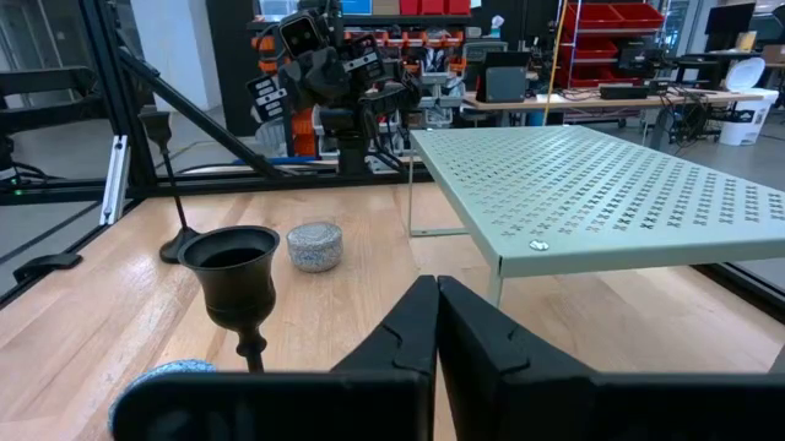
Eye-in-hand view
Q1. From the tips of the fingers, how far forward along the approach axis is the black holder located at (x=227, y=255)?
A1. 3.5 centimeters.

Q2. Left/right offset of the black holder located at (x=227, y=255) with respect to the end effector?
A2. Left by 7.1 centimeters.

